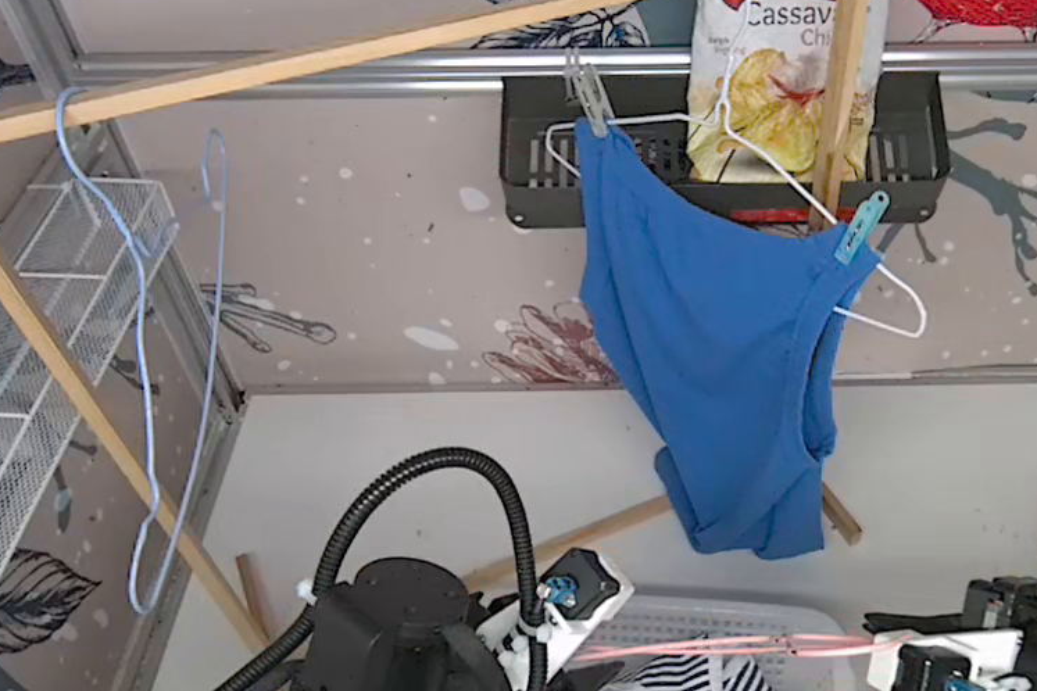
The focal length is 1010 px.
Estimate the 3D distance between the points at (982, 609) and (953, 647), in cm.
5.1
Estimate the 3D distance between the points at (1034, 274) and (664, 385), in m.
0.534
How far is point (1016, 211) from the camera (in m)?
1.147
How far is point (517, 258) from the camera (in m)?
1.159
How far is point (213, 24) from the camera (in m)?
0.924
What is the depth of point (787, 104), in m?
0.886
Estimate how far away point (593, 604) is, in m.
0.552
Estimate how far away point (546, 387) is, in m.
1.263
